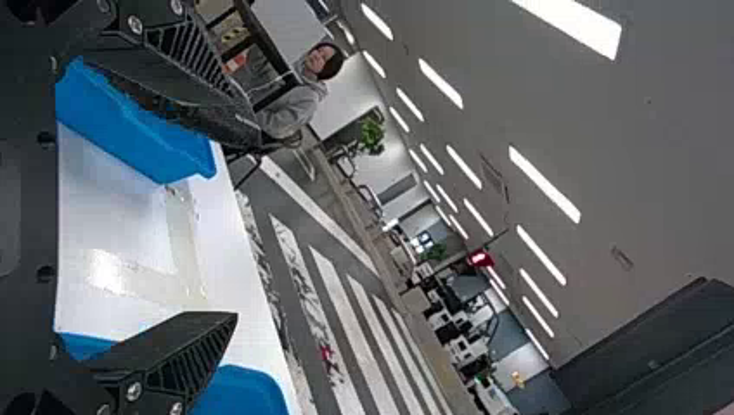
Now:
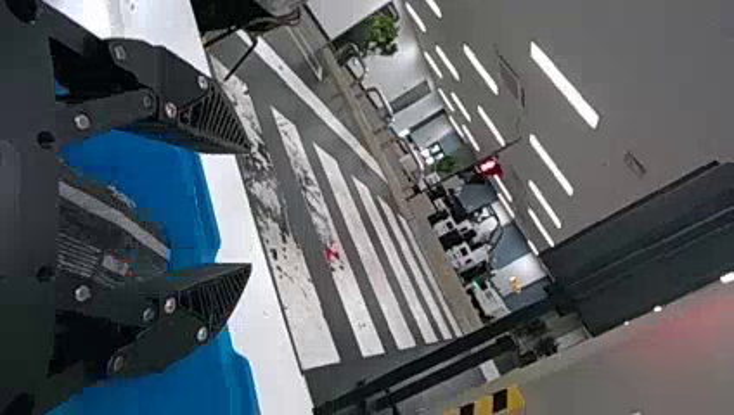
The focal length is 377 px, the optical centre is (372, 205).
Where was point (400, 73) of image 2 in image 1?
[387, 168]
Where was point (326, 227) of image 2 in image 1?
[324, 336]
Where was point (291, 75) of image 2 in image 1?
[288, 181]
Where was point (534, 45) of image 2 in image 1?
[512, 148]
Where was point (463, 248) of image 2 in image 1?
[460, 341]
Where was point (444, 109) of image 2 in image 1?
[430, 200]
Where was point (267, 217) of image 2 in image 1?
hidden
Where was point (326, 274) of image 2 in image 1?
[326, 388]
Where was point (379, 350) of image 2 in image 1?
out of view
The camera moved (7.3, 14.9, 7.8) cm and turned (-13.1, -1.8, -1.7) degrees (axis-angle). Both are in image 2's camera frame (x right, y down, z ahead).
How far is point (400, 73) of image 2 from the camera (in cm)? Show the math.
Match in image 1: (387, 168)
Lens distortion: small
Corrected for the turn = (387, 168) rotated by (13.1, 1.8, 1.7) degrees = (402, 78)
Parallax in y = 78 - 73 = 5 px, too small to triangulate
Depth by eye: about 730.6 cm
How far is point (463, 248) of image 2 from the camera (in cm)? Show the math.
Match in image 1: (460, 341)
Lens distortion: small
Corrected for the turn = (460, 341) rotated by (13.1, 1.8, 1.7) degrees = (465, 253)
Parallax in y = 253 - 248 = 5 px, too small to triangulate
Depth by eye: about 876.4 cm
